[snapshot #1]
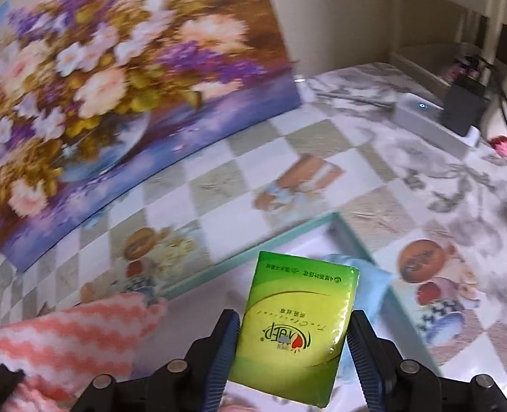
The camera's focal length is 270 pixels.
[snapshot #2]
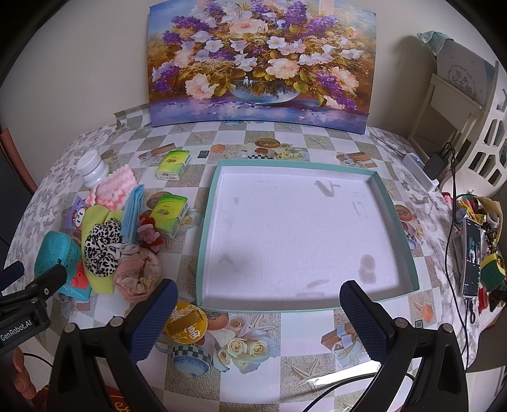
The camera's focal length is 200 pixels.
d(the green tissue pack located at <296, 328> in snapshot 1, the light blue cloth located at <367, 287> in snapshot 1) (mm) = 98
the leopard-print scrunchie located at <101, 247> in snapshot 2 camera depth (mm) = 213
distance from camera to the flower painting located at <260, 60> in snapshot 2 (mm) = 348
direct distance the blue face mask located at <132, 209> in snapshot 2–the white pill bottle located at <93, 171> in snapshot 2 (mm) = 130
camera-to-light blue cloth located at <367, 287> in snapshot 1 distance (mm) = 173
